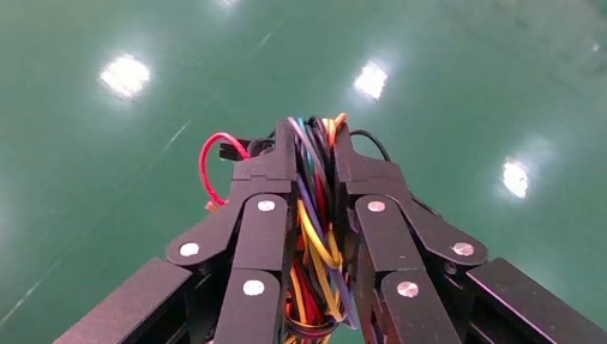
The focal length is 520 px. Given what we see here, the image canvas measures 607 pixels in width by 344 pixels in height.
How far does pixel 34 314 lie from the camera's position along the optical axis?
1.081m

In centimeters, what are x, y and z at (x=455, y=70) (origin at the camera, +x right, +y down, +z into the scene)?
(69.4, -47.1, 240.8)

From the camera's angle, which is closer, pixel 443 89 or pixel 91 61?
pixel 91 61

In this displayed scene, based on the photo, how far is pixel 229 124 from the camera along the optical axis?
161.2cm

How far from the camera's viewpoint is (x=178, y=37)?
5.697ft

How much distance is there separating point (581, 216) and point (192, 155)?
159.1 centimetres

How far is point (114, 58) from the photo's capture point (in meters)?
1.571

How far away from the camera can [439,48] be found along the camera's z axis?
8.071ft

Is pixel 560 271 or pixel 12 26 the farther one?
pixel 560 271

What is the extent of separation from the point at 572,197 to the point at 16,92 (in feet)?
6.840

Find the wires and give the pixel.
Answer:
(312, 234)

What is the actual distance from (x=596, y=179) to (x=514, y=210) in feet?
2.030

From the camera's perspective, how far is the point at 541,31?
118.43 inches

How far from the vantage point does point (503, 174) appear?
82.80 inches

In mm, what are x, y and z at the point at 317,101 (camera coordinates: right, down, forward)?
(47, -254, 1862)

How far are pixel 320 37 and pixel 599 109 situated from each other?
1604mm

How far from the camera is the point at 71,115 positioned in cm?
138.7

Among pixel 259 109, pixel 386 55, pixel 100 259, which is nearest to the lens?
pixel 100 259
